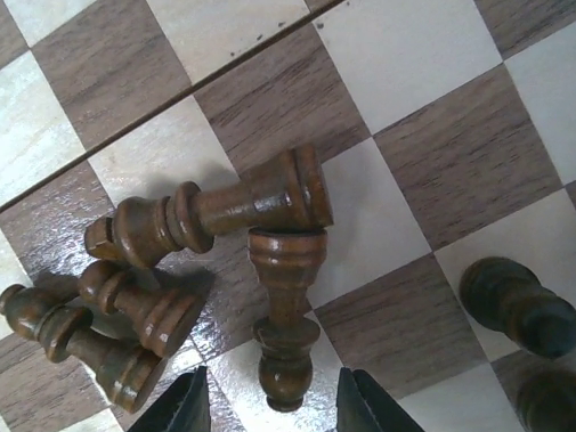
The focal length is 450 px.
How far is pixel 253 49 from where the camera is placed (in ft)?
0.331

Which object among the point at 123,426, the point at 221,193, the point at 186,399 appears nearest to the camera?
the point at 186,399

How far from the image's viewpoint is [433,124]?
0.100 meters

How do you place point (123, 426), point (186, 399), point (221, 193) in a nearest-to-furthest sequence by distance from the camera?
point (186, 399), point (221, 193), point (123, 426)

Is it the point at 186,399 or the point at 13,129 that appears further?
the point at 13,129

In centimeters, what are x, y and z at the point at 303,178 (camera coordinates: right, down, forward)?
(0.3, -0.7, 8.8)

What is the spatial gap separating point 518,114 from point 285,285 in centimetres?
6.2

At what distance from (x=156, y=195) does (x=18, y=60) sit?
0.047 metres

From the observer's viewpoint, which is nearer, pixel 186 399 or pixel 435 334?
pixel 186 399

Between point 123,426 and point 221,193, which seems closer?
point 221,193

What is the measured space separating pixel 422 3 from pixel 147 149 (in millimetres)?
68

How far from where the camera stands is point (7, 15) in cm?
10.5

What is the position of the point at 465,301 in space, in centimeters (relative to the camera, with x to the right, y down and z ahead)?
(3.9, 1.9, 10.0)

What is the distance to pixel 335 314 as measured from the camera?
4.19 inches

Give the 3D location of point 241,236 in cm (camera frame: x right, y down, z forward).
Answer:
(-1.1, 0.5, 10.6)

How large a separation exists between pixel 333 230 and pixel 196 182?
34 mm

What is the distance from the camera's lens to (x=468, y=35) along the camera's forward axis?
98 millimetres

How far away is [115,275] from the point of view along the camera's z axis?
10.1cm

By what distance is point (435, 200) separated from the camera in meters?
0.102

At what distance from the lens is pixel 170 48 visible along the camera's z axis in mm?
102

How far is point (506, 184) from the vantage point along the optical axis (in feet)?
0.329

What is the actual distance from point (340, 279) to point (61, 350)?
67mm
